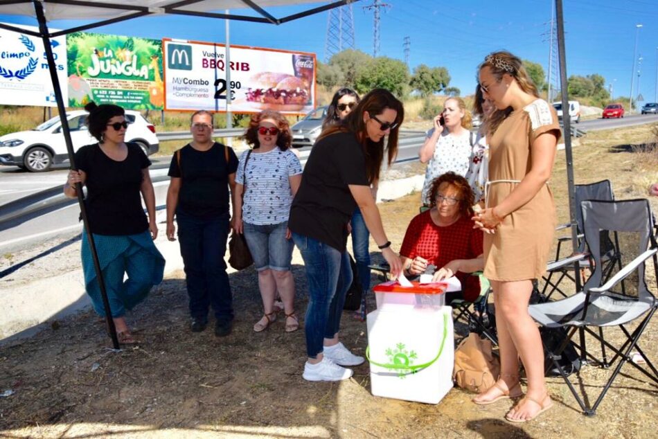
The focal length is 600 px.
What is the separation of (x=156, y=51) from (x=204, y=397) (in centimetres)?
2391

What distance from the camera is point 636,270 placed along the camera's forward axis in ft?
11.2

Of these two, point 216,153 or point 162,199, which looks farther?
point 162,199

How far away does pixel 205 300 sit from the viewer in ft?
14.5

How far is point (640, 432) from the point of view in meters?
2.82

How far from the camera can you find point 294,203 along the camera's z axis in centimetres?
332

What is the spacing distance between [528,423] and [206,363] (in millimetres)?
1981

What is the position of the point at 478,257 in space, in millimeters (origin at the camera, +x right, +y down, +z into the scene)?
(897, 227, 3578)

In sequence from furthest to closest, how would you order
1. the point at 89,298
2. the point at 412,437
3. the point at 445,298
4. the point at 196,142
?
the point at 89,298 > the point at 196,142 > the point at 445,298 > the point at 412,437

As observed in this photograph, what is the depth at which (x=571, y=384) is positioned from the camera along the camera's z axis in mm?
3191

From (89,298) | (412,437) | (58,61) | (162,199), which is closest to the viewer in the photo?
(412,437)

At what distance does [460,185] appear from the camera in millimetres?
3590

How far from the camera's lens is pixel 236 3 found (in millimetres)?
3932

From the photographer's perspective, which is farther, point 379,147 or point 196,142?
point 196,142

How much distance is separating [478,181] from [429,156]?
555 mm

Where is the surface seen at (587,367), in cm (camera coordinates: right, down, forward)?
(154, 88, 355)

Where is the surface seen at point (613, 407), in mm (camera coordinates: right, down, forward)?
(1465, 969, 3068)

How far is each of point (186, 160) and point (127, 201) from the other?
0.48 meters

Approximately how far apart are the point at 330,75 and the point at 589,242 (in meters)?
55.0

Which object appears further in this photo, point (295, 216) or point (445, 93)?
point (445, 93)

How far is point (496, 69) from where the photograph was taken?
111 inches

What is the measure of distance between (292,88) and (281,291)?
23692 millimetres

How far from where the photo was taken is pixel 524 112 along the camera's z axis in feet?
9.00
